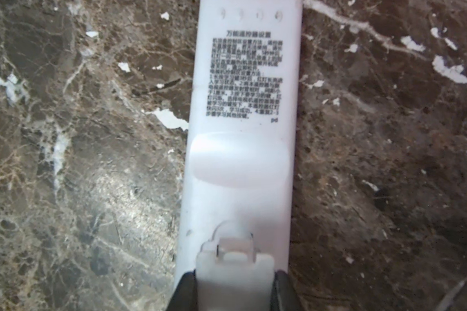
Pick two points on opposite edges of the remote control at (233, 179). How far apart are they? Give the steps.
True span ≈ 4.6 cm
Endpoints: (184, 175), (292, 185)
Span in the image = √((292 - 184)² + (185 - 175)²) = 108 px
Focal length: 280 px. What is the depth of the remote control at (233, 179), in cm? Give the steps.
Distance from the camera = focal length × true span / span in the image = 280 × 4.6 / 108 = 11.9 cm
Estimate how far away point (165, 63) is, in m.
0.15
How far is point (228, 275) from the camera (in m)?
0.08
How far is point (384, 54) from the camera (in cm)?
13.8
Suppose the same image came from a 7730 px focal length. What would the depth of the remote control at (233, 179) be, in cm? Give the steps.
Distance from the camera = focal length × true span / span in the image = 7730 × 4.6 / 108 = 329.2 cm
